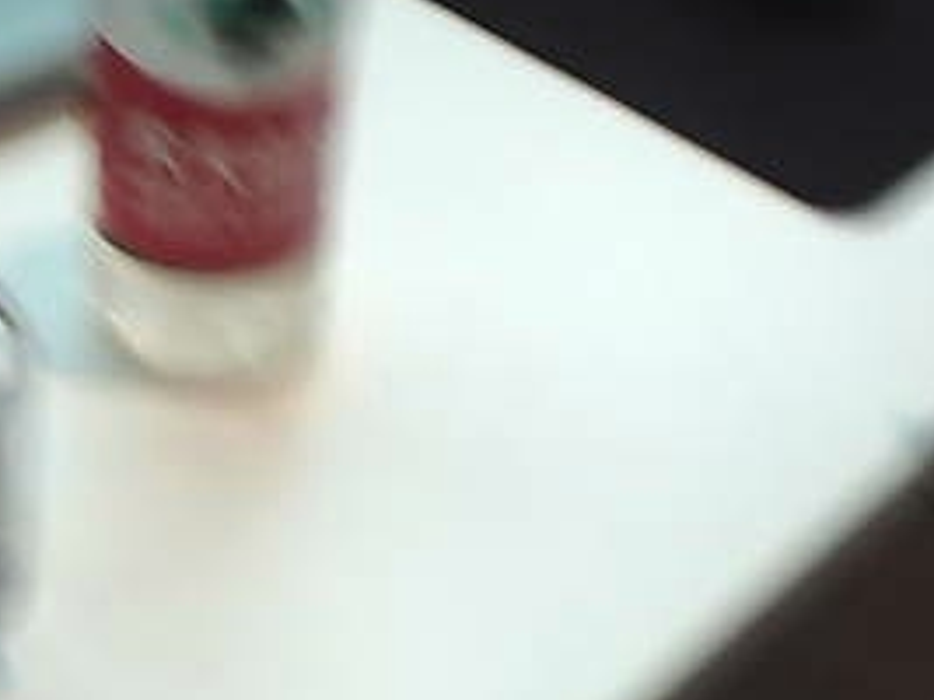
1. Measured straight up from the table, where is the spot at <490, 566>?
0.000 metres
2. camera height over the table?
0.275 metres
